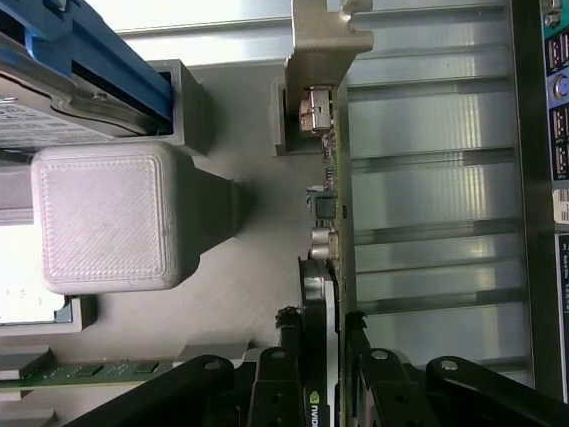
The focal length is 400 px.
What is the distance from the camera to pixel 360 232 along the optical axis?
0.711 ft

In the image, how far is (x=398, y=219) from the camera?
0.215 metres

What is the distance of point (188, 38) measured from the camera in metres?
0.216

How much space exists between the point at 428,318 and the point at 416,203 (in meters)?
0.064

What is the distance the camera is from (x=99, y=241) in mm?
73

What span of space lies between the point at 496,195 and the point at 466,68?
0.071 m

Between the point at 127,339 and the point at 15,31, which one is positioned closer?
the point at 15,31

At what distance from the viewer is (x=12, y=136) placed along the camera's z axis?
0.524 ft

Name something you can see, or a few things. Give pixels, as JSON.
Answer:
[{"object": "gpu", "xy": [330, 224]}]

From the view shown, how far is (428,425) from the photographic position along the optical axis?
0.074 m

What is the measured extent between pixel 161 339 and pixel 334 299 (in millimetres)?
121

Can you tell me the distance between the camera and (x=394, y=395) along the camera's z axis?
8.4cm

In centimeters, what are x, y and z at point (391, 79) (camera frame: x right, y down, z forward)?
(5.8, -7.3, 21.1)

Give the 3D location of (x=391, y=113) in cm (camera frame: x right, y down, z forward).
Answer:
(5.9, -5.5, 21.2)

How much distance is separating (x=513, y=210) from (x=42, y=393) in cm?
27.5

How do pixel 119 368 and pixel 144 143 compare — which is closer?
pixel 144 143

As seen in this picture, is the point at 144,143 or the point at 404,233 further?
the point at 404,233

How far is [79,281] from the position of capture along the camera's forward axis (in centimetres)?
7.4
